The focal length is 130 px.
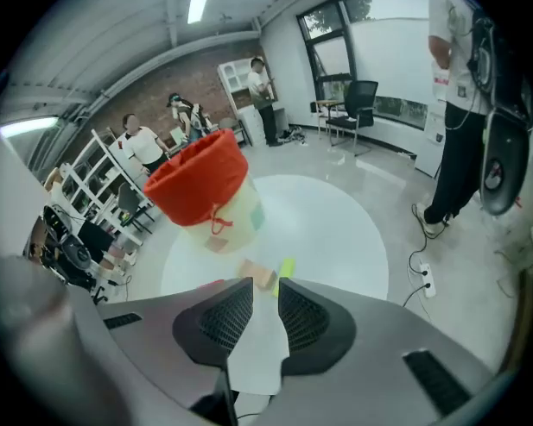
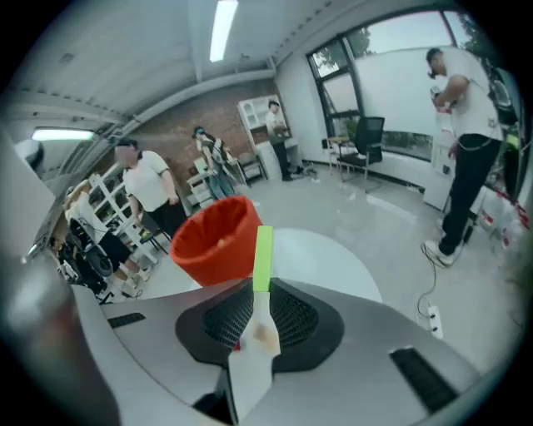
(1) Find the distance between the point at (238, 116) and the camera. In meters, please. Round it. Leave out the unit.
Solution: 2.5
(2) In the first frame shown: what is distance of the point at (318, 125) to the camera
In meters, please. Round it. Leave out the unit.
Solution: 1.9
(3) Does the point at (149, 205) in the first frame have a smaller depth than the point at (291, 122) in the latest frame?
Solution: Yes
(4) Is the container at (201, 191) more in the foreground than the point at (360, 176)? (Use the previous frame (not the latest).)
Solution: Yes
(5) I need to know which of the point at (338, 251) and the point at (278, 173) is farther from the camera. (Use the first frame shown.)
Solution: point at (278, 173)
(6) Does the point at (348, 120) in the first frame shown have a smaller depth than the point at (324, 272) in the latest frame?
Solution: No
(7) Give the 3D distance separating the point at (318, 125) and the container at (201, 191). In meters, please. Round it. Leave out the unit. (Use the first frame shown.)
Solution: 2.4
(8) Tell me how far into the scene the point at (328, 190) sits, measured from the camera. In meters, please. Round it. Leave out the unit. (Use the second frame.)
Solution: 1.7
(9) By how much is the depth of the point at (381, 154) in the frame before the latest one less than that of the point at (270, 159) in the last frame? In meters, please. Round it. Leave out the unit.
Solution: 1.3
